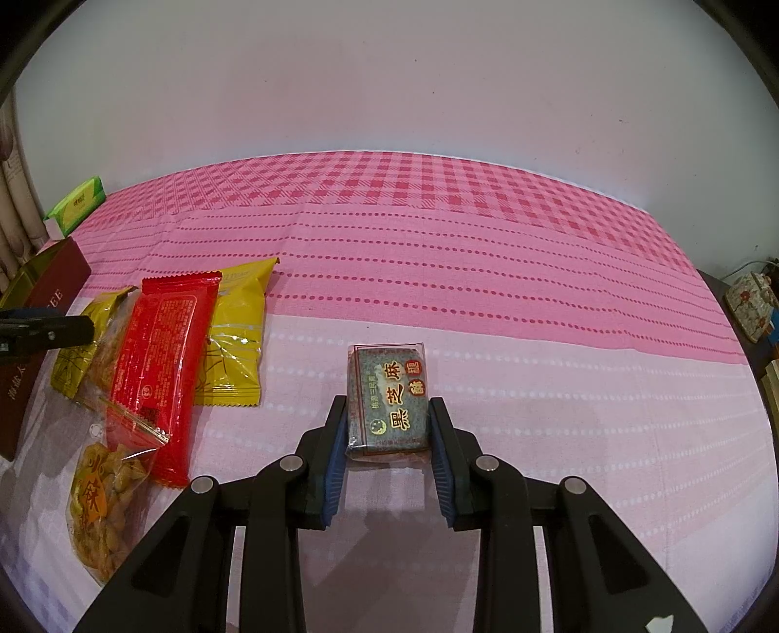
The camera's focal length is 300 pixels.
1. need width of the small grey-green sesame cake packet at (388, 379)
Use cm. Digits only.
2.9
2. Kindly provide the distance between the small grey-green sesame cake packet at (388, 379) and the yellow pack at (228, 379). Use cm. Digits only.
7.8
